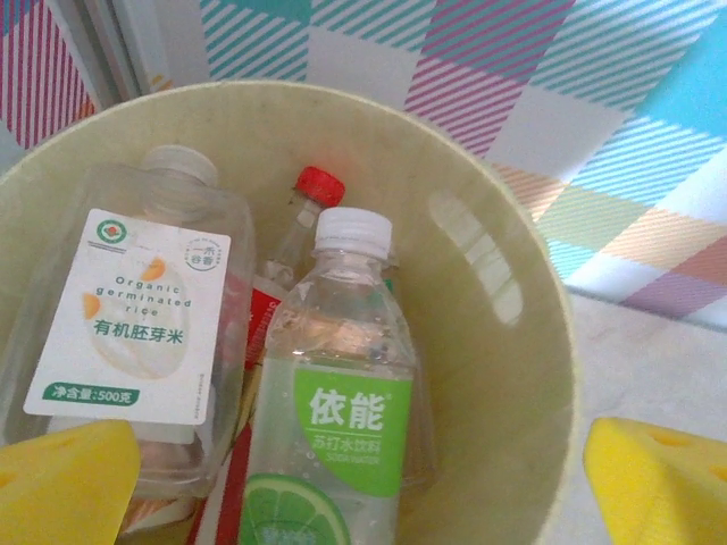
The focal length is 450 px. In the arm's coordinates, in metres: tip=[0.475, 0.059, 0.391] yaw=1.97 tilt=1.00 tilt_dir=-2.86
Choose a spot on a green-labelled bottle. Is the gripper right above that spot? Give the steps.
Green-labelled bottle: at (342, 387)
Where the gripper would land: (325, 477)
Offset right in the picture ≈ 0.004 m
Offset up in the picture ≈ 0.028 m
Picture right, in the arm's axes = (cos(yaw), sin(yaw)) = (cos(1.97), sin(1.97)) = (-0.389, 0.921)
Picture up, in the arm's axes = (-sin(yaw), cos(yaw)) = (-0.921, -0.389)
Move = offset right * picture right + offset up * picture up = 0.004 * (-0.389, 0.921) + 0.028 * (-0.921, -0.389) = (-0.027, -0.007) m
Target = tip + move = (0.475, 0.059) + (-0.027, -0.007) = (0.448, 0.052) m
Distance to move = sqrt((-0.027)^2 + (-0.007)^2) = 0.028 m
Lined up (within 0.02 m)? 0.028 >= 0.02, so no
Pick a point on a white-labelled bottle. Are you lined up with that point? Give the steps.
White-labelled bottle: at (131, 329)
Where the gripper would land: (325, 477)
Offset right in the picture ≈ -0.077 m
Offset up in the picture ≈ 0.054 m
Picture right, in the arm's axes = (cos(yaw), sin(yaw)) = (cos(1.97), sin(1.97)) = (-0.389, 0.921)
Picture up, in the arm's axes = (-sin(yaw), cos(yaw)) = (-0.921, -0.389)
Move = offset right * picture right + offset up * picture up = -0.077 * (-0.389, 0.921) + 0.054 * (-0.921, -0.389) = (-0.020, -0.092) m
Target = tip + move = (0.475, 0.059) + (-0.020, -0.092) = (0.455, -0.033) m
Distance to move = sqrt((-0.020)^2 + (-0.092)^2) = 0.094 m
Lined up (within 0.02 m)? 0.094 >= 0.02, so no
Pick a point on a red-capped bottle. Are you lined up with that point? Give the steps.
Red-capped bottle: at (319, 185)
Where the gripper would land: (325, 477)
Offset right in the picture ≈ -0.002 m
Offset up in the picture ≈ 0.173 m
Picture right, in the arm's axes = (cos(yaw), sin(yaw)) = (cos(1.97), sin(1.97)) = (-0.389, 0.921)
Picture up, in the arm's axes = (-sin(yaw), cos(yaw)) = (-0.921, -0.389)
Move = offset right * picture right + offset up * picture up = -0.002 * (-0.389, 0.921) + 0.173 * (-0.921, -0.389) = (-0.159, -0.069) m
Target = tip + move = (0.475, 0.059) + (-0.159, -0.069) = (0.316, -0.010) m
Distance to move = sqrt((-0.159)^2 + (-0.069)^2) = 0.173 m
Lined up (within 0.02 m)? 0.173 >= 0.02, so no
